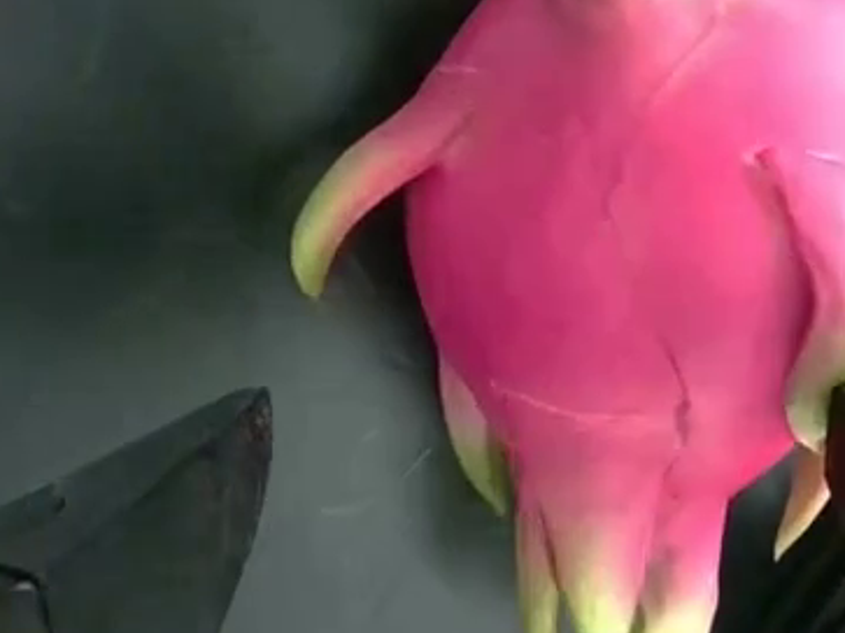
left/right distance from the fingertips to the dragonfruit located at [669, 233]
1.3 centimetres to the right.
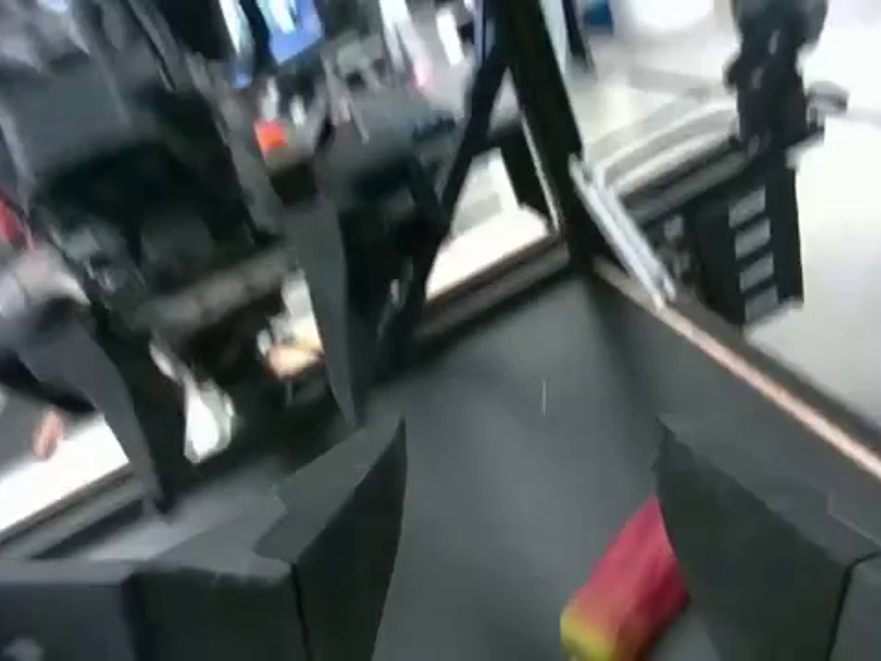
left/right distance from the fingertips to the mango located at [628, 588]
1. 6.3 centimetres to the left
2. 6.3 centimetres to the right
2
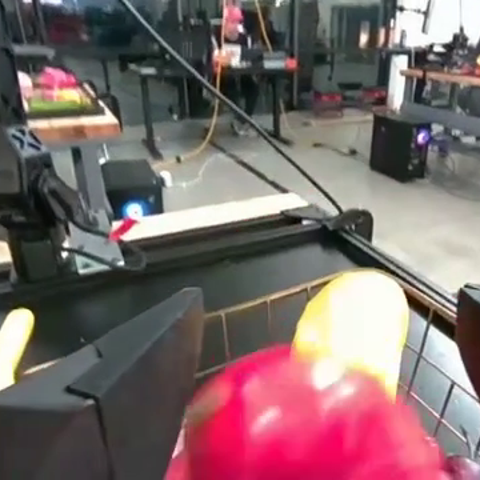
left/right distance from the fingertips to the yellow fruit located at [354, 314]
2.0 centimetres to the right.
